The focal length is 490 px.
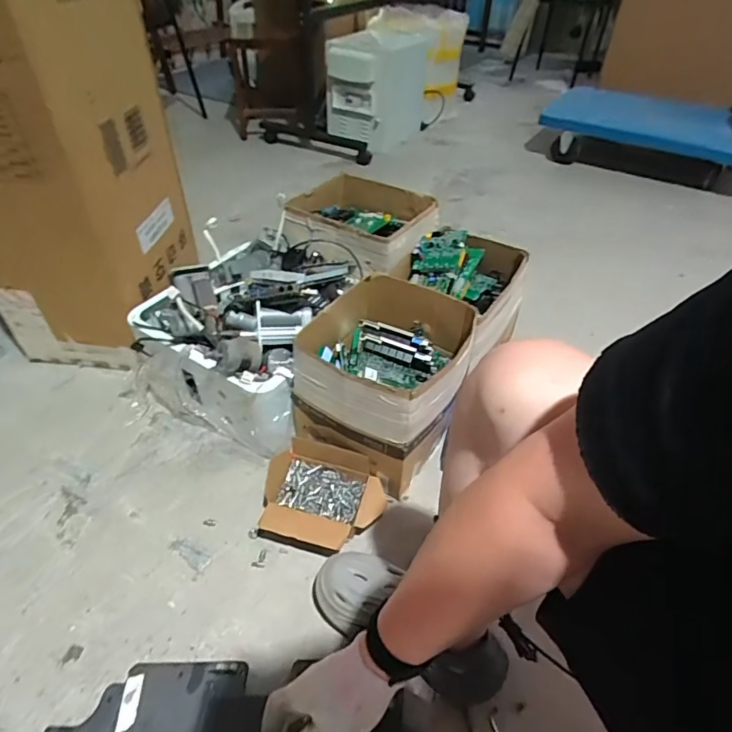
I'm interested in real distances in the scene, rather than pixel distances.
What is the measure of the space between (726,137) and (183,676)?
226.0 centimetres

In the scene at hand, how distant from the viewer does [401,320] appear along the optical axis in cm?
99.1

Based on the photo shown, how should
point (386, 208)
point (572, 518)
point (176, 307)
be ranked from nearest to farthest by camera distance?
point (572, 518), point (176, 307), point (386, 208)

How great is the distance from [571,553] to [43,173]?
0.951 metres

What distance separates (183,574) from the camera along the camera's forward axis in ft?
2.707

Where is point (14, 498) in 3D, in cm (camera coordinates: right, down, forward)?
(-67.0, 25.3, 92.5)

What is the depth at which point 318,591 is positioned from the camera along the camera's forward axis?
0.756 meters

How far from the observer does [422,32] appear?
180.1 cm

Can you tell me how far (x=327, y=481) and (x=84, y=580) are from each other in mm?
438

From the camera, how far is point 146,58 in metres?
0.963

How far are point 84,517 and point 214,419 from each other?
0.288 metres

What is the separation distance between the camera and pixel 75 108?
820mm

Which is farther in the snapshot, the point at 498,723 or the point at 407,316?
the point at 407,316

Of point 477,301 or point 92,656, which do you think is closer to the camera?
point 92,656

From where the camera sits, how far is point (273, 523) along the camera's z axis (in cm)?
82.7

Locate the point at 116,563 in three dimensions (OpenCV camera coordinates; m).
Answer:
(-0.431, 0.341, 0.839)

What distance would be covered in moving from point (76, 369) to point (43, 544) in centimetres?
42.7

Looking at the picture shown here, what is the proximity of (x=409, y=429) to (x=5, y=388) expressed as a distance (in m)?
0.949

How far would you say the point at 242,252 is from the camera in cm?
115.2

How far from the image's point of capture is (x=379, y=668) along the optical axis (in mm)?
438

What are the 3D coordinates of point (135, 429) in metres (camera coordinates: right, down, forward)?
(-0.499, 0.138, 1.049)

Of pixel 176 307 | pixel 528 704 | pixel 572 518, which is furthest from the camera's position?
pixel 176 307

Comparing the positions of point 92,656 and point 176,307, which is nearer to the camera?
point 92,656
